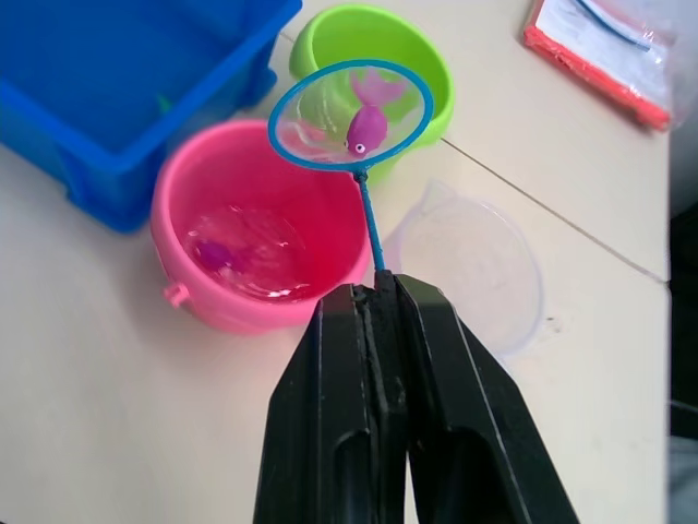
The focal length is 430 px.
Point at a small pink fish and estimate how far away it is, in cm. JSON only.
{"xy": [366, 133], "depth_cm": 19.7}
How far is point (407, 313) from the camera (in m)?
0.074
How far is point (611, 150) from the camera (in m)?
0.499
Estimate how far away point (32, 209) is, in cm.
24.9
